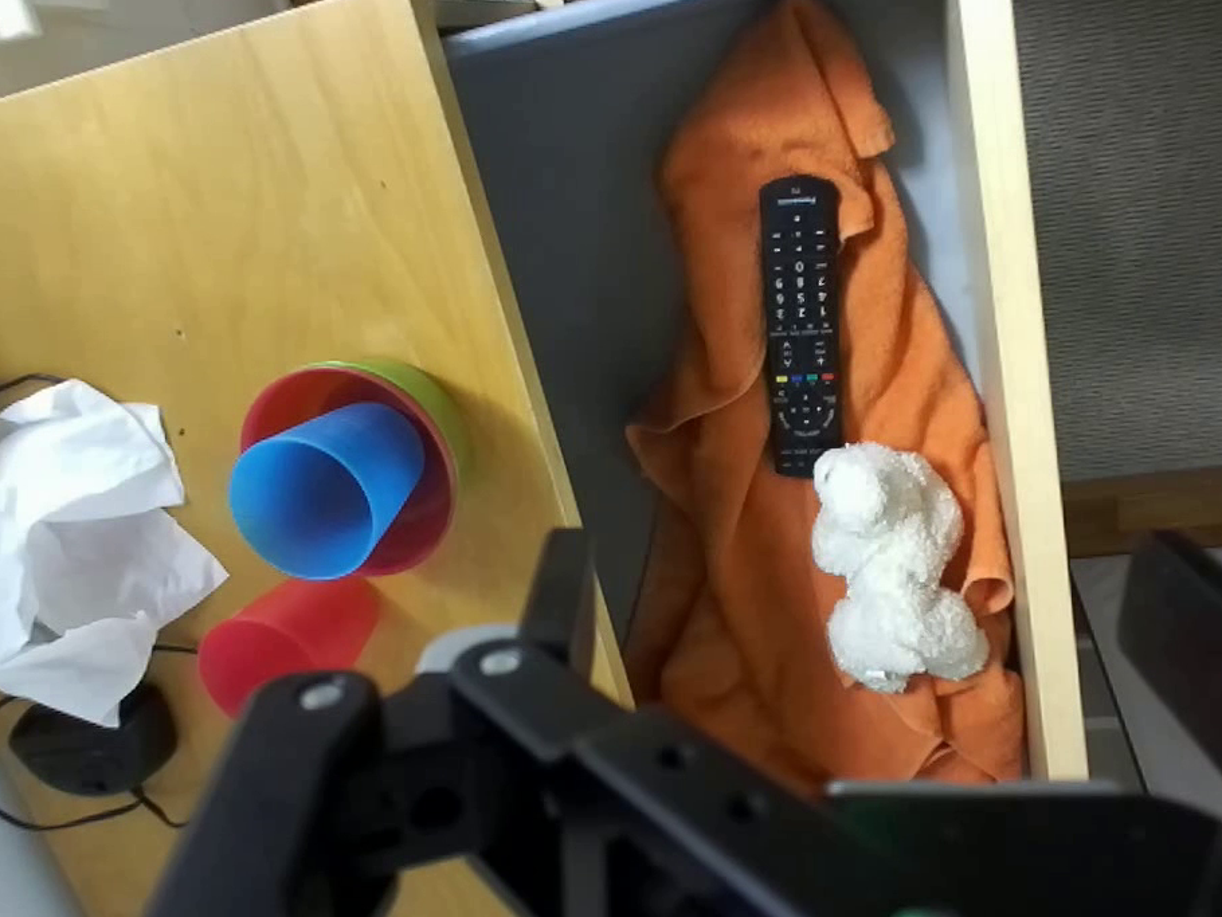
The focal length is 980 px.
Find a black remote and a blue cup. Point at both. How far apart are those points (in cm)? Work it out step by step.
Black remote: pixel (796, 200), depth ~ 65.1 cm
Blue cup: pixel (324, 520), depth ~ 51.5 cm
Gap across the image ~ 33.4 cm
Depth gap = 65.1 - 51.5 = 13.6 cm
Distance = sqrt(gap across the image**2 + depth gap**2) = sqrt(33.4**2 + 13.6**2) = 36.1 cm
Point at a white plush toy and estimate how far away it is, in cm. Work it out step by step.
Pixel: (885, 533)
Edges: (867, 444), (914, 672)
Span in pixels = sqrt((914 - 867)**2 + (672 - 444)**2) = 233 px
Actual span ~ 15.7 cm
Depth = focal length * actual span / span in pixels = 980 * 15.7 / 233 = 66.0 cm
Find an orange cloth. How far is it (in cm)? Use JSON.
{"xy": [736, 600], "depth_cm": 77.7}
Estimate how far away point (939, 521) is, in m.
0.68
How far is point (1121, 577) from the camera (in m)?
1.25
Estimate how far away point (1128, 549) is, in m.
1.29
